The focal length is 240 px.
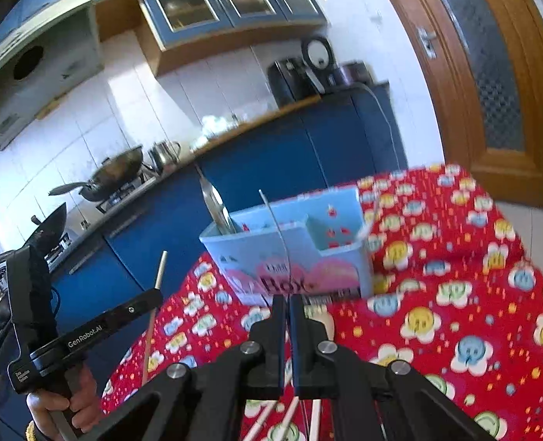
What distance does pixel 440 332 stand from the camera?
0.152 metres

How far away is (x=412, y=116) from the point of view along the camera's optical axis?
118.6cm

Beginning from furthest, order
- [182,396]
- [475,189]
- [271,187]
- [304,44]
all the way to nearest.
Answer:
[304,44]
[271,187]
[475,189]
[182,396]

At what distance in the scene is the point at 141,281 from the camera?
683 millimetres

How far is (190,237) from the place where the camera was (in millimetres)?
759

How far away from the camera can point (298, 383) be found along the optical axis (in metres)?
0.061

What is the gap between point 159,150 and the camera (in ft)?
3.333

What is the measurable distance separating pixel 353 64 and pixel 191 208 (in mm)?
1183

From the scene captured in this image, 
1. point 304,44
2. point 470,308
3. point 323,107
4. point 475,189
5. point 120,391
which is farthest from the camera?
point 304,44

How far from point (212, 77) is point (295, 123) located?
2.208ft

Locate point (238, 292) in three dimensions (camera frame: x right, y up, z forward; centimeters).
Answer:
(-4.4, -9.5, 30.7)

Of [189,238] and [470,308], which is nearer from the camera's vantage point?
[470,308]

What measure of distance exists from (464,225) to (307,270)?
0.222 metres

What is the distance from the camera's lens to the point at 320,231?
283 mm

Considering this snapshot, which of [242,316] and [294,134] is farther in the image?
[294,134]

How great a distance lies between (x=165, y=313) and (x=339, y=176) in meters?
0.943

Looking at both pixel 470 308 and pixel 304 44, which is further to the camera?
pixel 304 44

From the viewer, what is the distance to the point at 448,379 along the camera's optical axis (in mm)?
113

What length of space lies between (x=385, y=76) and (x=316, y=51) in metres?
0.468

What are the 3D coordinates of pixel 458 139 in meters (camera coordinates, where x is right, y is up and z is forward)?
(1.032, 0.484, 0.971)

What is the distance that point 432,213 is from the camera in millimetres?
296

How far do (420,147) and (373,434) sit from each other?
1621mm

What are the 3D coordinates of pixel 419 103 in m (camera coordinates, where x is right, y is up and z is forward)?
(0.860, 0.723, 1.090)
